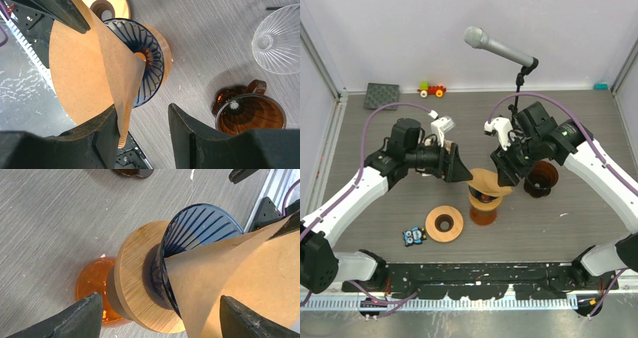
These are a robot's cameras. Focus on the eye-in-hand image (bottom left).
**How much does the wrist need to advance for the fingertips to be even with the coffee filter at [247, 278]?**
0.8 in

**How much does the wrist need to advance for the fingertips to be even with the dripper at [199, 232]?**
3.2 in

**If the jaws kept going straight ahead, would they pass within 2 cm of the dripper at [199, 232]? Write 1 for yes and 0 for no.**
0

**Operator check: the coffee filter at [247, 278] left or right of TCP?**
right

